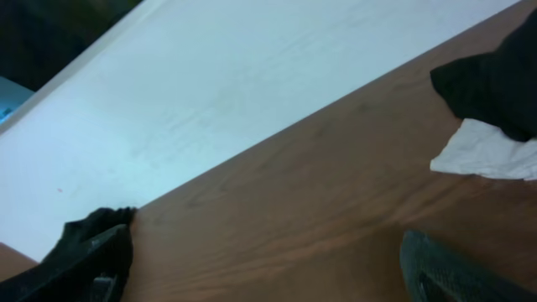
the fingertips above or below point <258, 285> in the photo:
above
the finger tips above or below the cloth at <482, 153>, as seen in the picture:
below
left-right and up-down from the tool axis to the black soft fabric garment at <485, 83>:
26.1 cm right, 1.0 cm up
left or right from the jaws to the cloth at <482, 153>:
right
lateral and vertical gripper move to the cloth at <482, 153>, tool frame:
24.6 cm right, 6.1 cm down
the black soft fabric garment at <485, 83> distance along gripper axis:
25.7 cm
